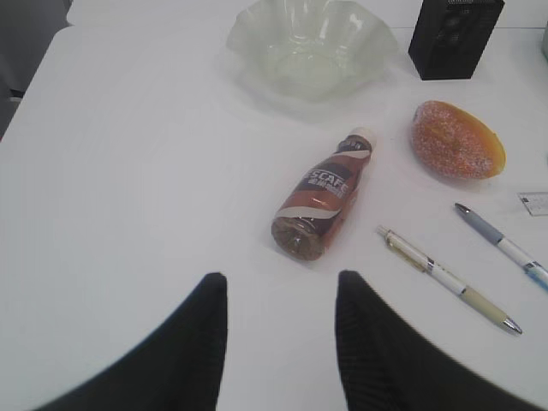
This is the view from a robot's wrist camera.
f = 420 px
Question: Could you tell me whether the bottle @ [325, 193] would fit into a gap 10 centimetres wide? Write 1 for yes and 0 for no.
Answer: 1

